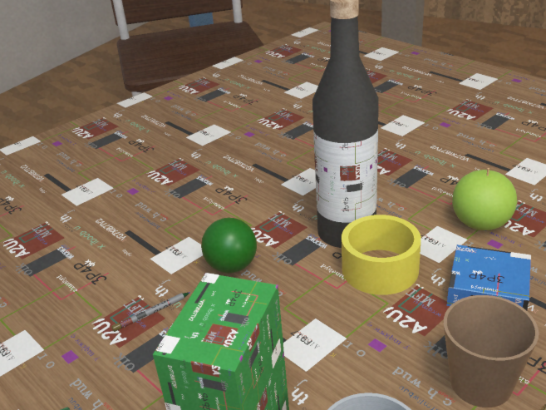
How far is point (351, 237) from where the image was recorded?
77.5 centimetres

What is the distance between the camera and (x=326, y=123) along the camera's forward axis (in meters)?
0.73

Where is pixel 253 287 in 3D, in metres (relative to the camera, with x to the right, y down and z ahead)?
(-0.015, 0.064, 0.508)

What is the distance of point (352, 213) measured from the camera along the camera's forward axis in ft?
2.58

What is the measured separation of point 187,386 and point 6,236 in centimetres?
53.1

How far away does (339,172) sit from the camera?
758mm

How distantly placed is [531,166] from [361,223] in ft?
1.08

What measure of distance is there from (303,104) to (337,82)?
469 millimetres

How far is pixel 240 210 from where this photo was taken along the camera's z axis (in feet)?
2.97

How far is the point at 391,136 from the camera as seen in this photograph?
3.453 feet

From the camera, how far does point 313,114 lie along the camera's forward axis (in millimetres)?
748

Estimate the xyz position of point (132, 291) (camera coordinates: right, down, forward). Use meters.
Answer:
(-0.167, 0.103, 0.779)

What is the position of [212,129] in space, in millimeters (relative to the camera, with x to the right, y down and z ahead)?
(-104, -129, 1119)

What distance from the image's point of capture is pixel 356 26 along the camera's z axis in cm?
69.1

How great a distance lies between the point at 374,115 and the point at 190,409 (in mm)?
397

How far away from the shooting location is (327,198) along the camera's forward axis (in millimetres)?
788
